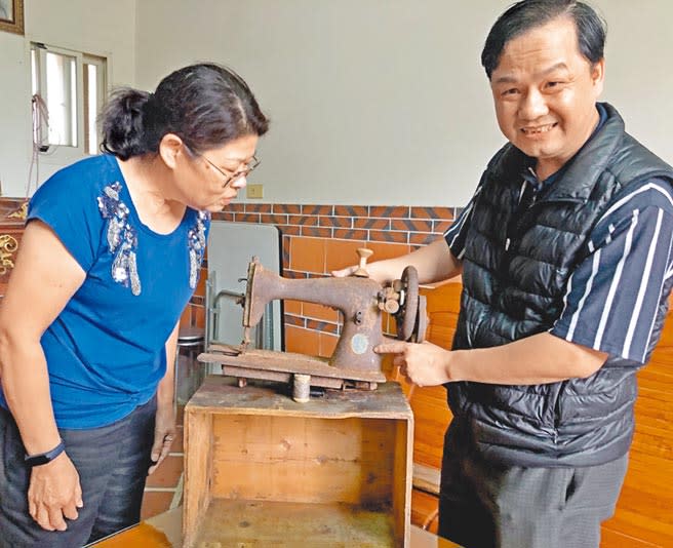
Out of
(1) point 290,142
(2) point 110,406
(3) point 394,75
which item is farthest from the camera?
(1) point 290,142

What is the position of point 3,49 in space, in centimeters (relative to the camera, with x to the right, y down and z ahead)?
(-236, -159, 417)

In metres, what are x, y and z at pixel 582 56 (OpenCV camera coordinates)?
(0.43, -0.38, 1.03)

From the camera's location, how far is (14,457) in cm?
122

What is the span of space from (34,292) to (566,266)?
974 mm

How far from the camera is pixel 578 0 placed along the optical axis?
1057mm

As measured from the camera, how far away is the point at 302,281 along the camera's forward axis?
1.26 meters

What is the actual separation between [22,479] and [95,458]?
0.15 meters

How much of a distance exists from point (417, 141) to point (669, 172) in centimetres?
189

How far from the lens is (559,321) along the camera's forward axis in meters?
1.03

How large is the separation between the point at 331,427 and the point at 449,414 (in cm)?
101

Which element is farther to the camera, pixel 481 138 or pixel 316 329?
pixel 316 329

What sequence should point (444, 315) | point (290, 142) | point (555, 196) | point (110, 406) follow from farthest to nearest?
point (290, 142), point (444, 315), point (110, 406), point (555, 196)

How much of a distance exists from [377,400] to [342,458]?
27 centimetres

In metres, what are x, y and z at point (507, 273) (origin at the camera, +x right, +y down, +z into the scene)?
(0.35, 0.00, 1.20)

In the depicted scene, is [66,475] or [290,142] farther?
[290,142]

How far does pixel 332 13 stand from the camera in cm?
315

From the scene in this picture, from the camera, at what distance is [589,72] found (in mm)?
1051

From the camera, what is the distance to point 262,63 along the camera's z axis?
354 cm

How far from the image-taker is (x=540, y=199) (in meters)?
1.15

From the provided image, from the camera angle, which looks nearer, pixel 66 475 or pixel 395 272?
pixel 66 475

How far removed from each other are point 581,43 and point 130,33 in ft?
14.8

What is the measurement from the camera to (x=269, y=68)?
11.5 ft
